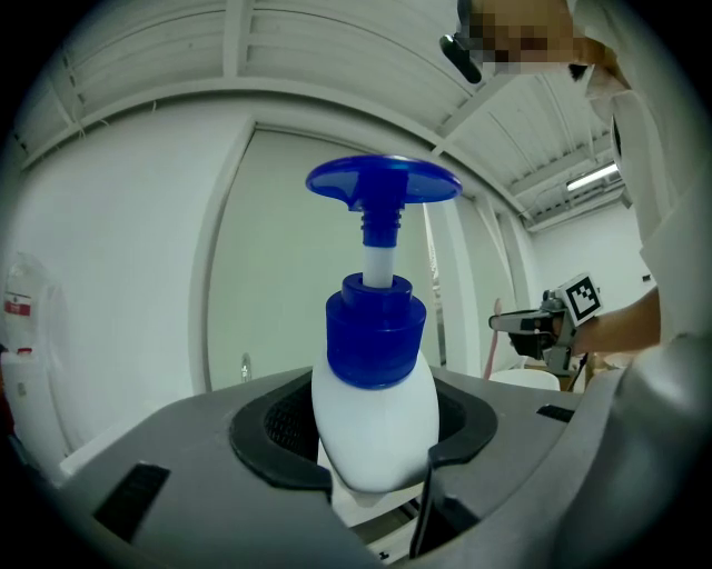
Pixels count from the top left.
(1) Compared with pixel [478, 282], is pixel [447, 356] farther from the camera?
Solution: no
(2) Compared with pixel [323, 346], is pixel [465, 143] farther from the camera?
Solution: yes
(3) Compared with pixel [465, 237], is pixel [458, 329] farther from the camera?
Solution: no
